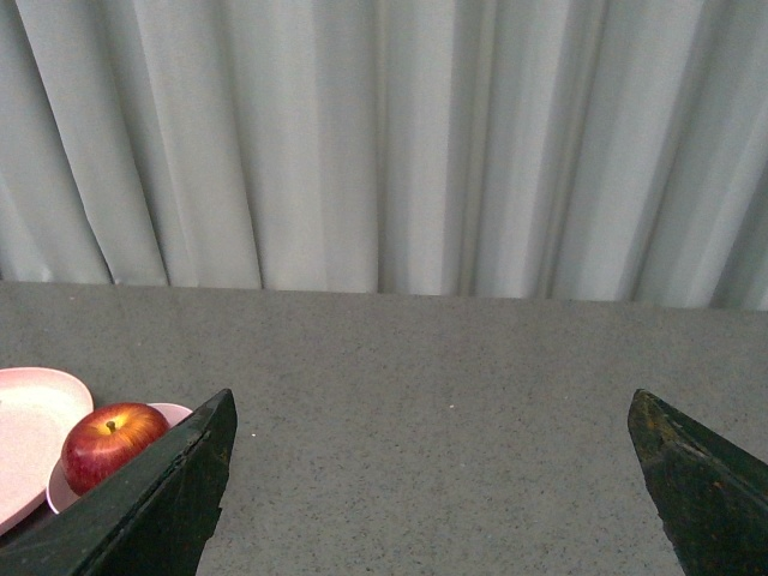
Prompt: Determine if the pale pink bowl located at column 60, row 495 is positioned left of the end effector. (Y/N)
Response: Y

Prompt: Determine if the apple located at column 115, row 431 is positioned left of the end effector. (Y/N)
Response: Y

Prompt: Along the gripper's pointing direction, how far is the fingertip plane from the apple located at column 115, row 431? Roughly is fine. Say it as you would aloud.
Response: nineteen centimetres

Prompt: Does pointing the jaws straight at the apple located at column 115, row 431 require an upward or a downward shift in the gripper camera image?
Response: down

